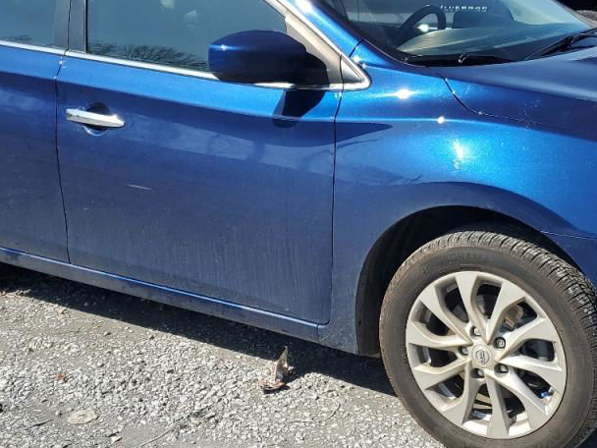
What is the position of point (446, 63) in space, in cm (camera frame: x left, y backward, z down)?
(-50, -334, -54)

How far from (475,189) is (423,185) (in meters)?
0.18

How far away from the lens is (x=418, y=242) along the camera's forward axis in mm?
3294

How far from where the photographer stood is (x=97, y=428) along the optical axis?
3.56m

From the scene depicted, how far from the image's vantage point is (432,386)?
10.5 ft

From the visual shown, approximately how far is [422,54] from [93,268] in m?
1.60

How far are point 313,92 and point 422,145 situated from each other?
18.0 inches

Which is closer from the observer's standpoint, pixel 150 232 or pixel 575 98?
pixel 575 98

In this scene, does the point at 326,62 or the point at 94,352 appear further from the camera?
the point at 94,352

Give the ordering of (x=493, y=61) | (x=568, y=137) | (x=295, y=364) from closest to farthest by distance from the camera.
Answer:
(x=568, y=137)
(x=493, y=61)
(x=295, y=364)

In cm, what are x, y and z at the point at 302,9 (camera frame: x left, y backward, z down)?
(-2, -341, -74)

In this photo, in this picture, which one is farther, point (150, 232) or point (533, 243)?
point (150, 232)

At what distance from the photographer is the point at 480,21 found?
3.79m

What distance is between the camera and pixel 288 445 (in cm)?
337

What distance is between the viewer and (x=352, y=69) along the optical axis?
3275mm

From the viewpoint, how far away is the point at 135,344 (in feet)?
13.9

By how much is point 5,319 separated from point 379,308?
202cm

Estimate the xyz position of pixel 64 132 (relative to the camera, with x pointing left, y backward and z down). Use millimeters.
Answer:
(905, -3919, -357)

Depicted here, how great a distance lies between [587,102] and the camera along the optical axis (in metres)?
2.98

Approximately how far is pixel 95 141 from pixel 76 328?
1.02 meters

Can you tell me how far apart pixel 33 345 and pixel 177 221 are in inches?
41.7

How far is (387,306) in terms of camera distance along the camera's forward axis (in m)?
3.24

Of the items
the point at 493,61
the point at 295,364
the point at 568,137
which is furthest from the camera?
the point at 295,364
